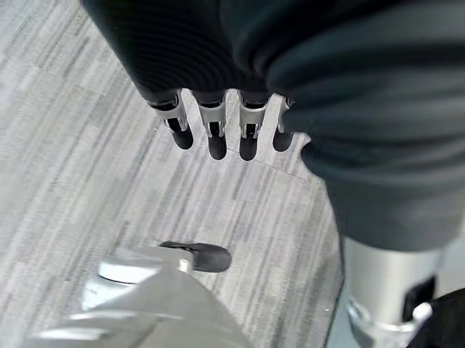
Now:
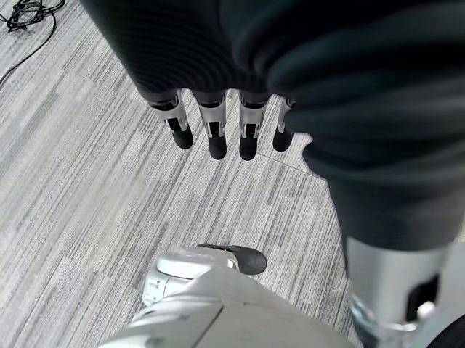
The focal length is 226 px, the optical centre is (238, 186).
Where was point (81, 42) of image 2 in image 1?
[23, 21]
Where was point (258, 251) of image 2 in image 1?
[223, 248]
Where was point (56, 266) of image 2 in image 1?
[10, 272]
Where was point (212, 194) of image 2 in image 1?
[175, 190]
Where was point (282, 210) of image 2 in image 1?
[247, 205]
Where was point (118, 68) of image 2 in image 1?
[67, 51]
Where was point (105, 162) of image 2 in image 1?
[56, 158]
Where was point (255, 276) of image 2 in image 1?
[220, 273]
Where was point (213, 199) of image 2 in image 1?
[176, 195]
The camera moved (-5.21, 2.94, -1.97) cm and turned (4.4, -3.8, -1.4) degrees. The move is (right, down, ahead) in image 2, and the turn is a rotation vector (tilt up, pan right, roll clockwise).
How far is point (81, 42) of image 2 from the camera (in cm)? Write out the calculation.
Same point in image 1: (23, 21)
Lens distortion: too large to triangulate
Estimated depth ≈ 68.1 cm
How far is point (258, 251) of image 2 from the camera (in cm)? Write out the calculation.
Same point in image 1: (223, 248)
Lens distortion: small
Corrected for the turn = (223, 248) rotated by (-4.4, 3.8, 1.4) degrees = (236, 267)
Parallax in x = 236 − 258 = -22 px
Pixels from centre = 236 − 238 = -2 px
Depth = (focal length × move right − pixels from centre × move ahead) / parallax = (226 × (-5.21) − (-2) × (-1.97)) / (-22) = (-1177.46 − 3.94) / (-22) = -1181.4 / (-22) = 53.7 cm
